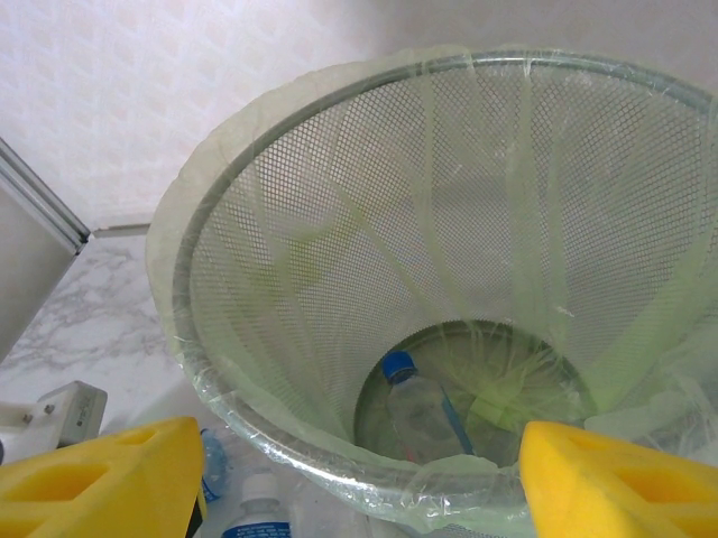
gripper translation to the white cap at (258, 487): Left 88 mm / down 251 mm / forward 194 mm.
the bottle at (427, 425) distance (gripper tips): 338 mm.
the blue cap at (397, 361) L/R of the fingertips: Right.
jaw tips to the blue cap at (397, 361) forward along the approach axis: 293 mm.
